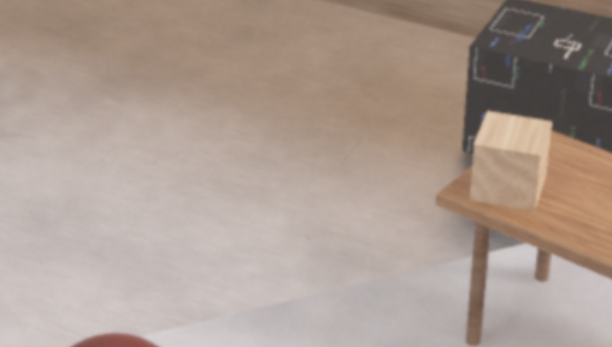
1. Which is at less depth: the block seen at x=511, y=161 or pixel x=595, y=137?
block seen at x=511, y=161
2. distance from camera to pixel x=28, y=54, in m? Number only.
0.999
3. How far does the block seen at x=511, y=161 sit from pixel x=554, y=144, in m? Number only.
0.068
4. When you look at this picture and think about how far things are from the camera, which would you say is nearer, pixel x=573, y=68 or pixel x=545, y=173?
pixel x=545, y=173
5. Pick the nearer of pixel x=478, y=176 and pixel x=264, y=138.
pixel x=478, y=176
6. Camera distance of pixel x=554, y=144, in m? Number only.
0.746
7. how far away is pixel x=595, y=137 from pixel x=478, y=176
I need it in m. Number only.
0.184
